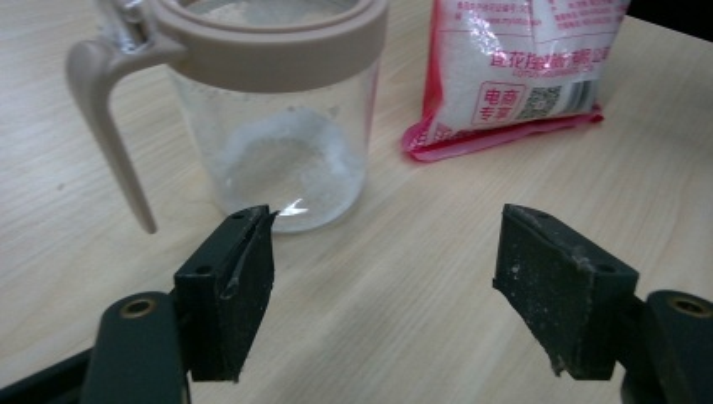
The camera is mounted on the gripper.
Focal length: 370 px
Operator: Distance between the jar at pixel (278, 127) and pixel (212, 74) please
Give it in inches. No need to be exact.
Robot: around 1 inch
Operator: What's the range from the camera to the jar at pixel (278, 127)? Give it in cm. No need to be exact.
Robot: around 12 centimetres
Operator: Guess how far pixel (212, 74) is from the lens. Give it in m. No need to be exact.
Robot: around 0.10 metres
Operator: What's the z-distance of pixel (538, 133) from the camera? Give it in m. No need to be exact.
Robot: around 0.23 metres
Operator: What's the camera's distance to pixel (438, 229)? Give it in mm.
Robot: around 174 millimetres
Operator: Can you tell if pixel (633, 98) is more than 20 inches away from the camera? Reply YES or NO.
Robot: NO
